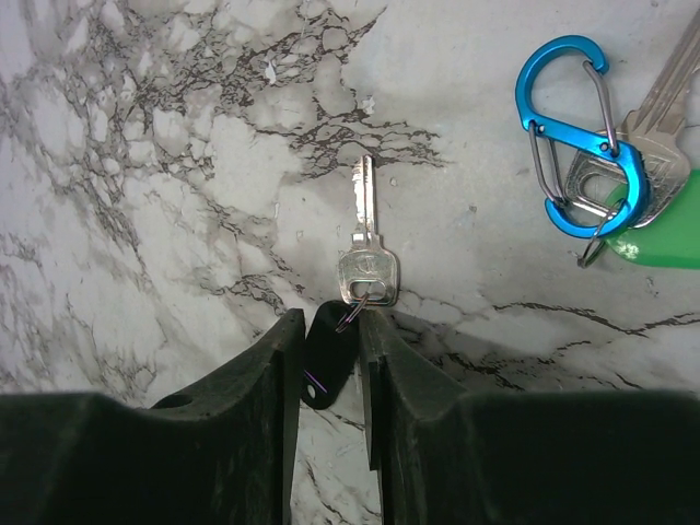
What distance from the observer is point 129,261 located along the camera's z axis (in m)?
0.272

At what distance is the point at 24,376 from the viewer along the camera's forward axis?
1.433 ft

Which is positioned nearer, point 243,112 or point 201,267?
point 243,112

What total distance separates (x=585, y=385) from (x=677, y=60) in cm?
8.0

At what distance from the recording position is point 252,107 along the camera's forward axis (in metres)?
0.188

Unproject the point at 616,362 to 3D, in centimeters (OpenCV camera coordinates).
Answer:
(6.6, 2.5, 10.7)

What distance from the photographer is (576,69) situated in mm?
108

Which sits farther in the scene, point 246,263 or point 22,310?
point 22,310

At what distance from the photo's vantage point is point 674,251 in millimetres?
96

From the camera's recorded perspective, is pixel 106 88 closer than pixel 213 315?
No

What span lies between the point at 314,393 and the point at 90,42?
28.6 cm

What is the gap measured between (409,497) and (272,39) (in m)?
0.176

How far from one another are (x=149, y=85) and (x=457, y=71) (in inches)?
7.54

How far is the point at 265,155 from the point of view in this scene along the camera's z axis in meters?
0.184

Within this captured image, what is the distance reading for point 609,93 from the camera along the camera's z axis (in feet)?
0.342

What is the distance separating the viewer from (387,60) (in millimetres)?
143

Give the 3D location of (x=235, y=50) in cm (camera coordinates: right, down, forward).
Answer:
(-5.2, -9.6, 19.3)

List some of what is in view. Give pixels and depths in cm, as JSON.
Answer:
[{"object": "silver key", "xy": [366, 246], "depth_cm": 15.3}, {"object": "blue clip", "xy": [576, 131], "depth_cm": 10.4}, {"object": "green tag", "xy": [662, 234], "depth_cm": 9.7}]
